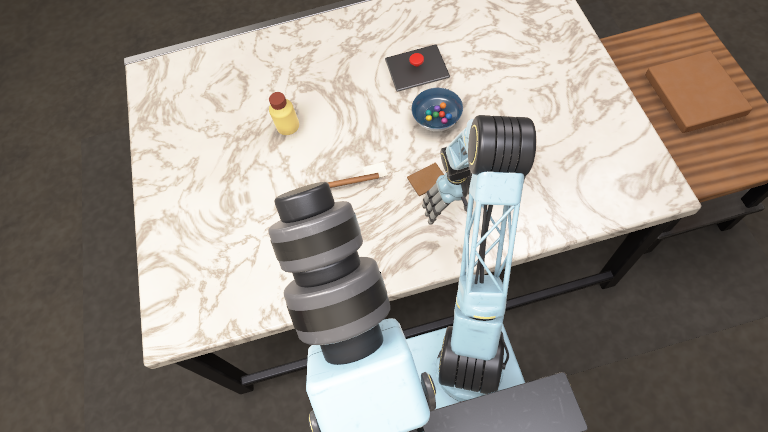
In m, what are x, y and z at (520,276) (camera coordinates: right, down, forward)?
(0.646, 0.286, 2.589)

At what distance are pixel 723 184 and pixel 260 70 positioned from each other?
185.9 cm

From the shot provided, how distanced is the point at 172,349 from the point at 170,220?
0.473 metres

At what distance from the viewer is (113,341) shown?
2.620 meters

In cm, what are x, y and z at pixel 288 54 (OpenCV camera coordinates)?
(-39.7, -67.1, 227.4)

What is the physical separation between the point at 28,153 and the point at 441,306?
2540mm

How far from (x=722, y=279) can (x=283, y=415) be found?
6.803 feet

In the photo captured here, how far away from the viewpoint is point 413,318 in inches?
100.13

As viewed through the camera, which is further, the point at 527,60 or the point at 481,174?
the point at 527,60

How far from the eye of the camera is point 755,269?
2.507 meters

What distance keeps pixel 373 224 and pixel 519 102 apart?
2.411 ft

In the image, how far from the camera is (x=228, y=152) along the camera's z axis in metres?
2.079

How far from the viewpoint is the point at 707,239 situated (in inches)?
101.96

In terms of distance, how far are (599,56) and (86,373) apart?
264.7cm

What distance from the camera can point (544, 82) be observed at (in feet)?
6.880

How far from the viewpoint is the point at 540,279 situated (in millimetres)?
2574

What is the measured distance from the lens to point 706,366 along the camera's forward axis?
92.31 inches

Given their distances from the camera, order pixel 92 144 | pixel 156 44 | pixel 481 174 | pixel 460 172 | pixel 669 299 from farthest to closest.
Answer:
pixel 156 44, pixel 92 144, pixel 669 299, pixel 460 172, pixel 481 174

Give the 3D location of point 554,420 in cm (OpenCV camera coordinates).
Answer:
(32.1, 38.5, 103.0)

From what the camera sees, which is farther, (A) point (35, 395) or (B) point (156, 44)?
(B) point (156, 44)

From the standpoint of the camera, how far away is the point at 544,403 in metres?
1.045

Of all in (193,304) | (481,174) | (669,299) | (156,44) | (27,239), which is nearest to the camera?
(481,174)
